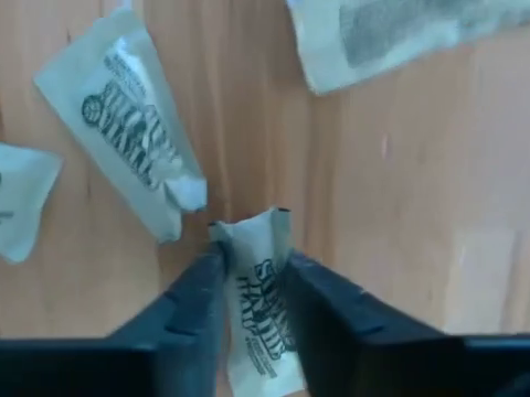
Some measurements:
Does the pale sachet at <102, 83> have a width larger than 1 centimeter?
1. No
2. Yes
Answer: 2.
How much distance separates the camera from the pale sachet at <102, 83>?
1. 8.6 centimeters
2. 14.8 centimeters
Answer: 1.
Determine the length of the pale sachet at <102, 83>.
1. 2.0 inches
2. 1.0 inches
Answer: 1.
